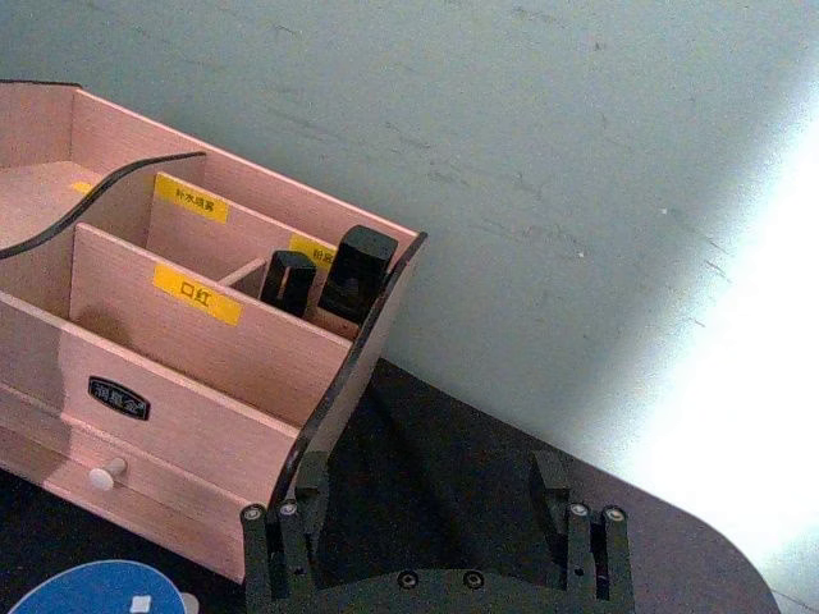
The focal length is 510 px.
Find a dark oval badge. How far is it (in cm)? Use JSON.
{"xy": [106, 390], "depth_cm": 21.9}
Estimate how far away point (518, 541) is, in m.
0.32
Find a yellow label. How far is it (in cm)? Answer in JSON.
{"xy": [169, 280], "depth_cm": 26.0}
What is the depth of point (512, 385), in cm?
43.2
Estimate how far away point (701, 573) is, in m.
0.35
